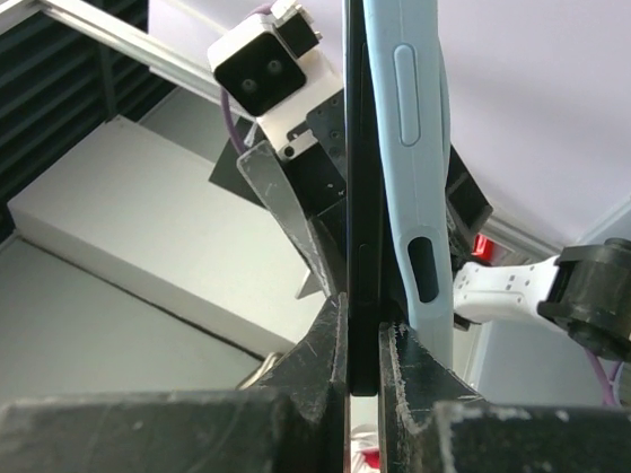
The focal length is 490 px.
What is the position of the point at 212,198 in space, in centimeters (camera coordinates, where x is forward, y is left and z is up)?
(310.3, 62.0, 23.4)

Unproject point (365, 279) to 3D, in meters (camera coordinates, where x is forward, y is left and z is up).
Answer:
(0.110, -0.011, -0.010)

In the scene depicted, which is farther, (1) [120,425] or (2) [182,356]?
(2) [182,356]

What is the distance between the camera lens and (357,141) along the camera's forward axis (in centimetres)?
10.0

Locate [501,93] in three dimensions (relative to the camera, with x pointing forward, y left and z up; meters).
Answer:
(0.626, -0.245, 0.189)

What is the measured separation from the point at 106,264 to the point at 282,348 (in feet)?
3.581

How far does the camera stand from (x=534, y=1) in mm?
525

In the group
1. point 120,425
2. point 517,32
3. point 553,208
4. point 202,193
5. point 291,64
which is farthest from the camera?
point 202,193

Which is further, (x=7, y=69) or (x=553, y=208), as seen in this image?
(x=7, y=69)

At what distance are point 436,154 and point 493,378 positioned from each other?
2.547 feet

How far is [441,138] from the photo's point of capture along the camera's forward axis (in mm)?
89

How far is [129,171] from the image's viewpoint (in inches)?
122.05

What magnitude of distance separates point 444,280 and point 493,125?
631mm

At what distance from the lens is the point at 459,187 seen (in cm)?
24.8

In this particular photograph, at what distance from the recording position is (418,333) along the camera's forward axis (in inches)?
4.19

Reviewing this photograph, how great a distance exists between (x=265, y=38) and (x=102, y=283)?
297.4 cm

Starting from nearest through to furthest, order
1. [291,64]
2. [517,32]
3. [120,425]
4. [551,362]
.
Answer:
1. [120,425]
2. [291,64]
3. [517,32]
4. [551,362]

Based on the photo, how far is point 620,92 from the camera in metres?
0.552

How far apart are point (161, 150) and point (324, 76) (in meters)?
3.134

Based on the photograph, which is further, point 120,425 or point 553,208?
point 553,208

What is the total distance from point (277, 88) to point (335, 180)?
2.41 inches

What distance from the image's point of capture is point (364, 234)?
0.349ft

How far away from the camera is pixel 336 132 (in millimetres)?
269
